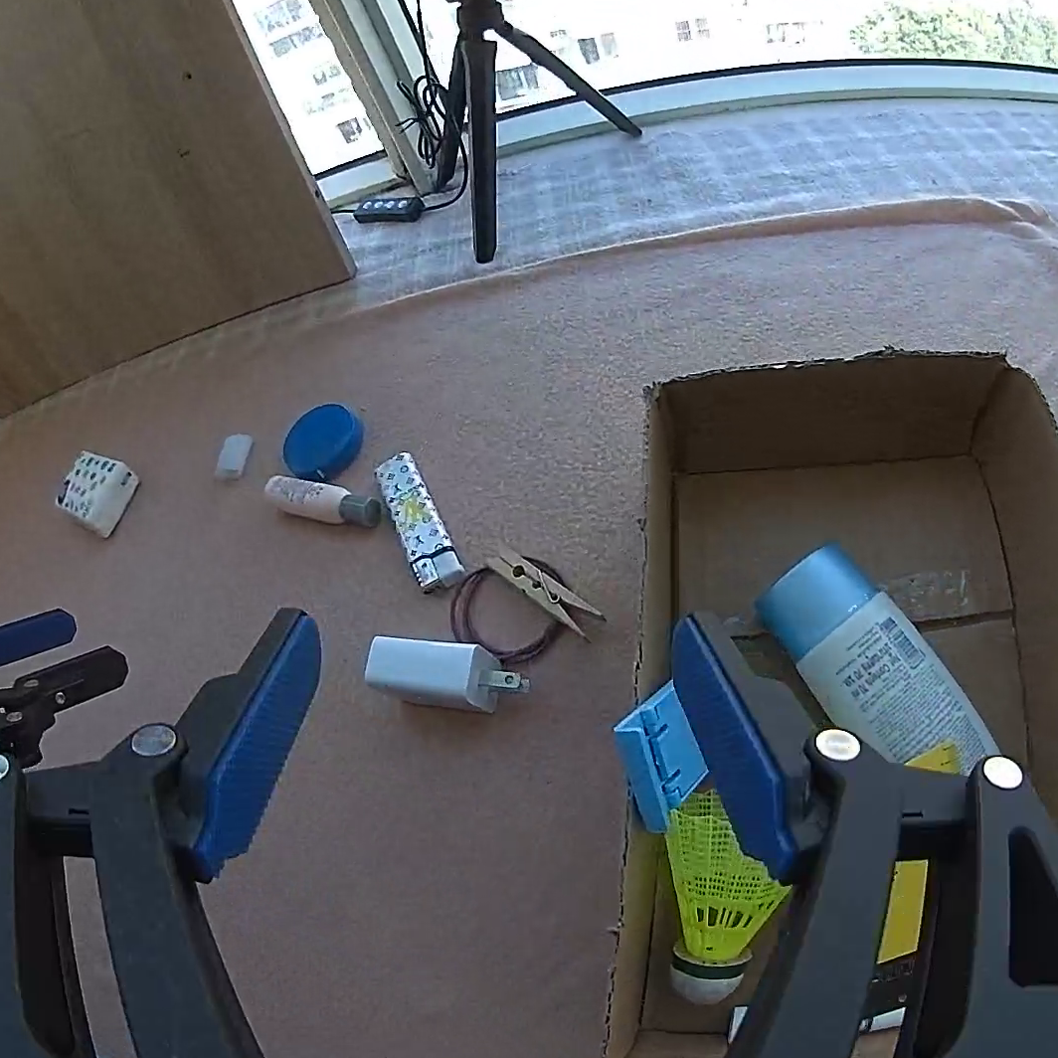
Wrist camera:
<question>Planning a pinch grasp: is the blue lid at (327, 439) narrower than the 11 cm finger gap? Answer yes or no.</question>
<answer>Yes</answer>
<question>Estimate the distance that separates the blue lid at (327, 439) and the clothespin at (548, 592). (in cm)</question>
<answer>Approximately 17.0 cm</answer>
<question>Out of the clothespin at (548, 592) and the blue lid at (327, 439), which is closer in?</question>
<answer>The clothespin</answer>
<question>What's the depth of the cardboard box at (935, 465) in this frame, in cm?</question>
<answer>Approximately 23.1 cm</answer>
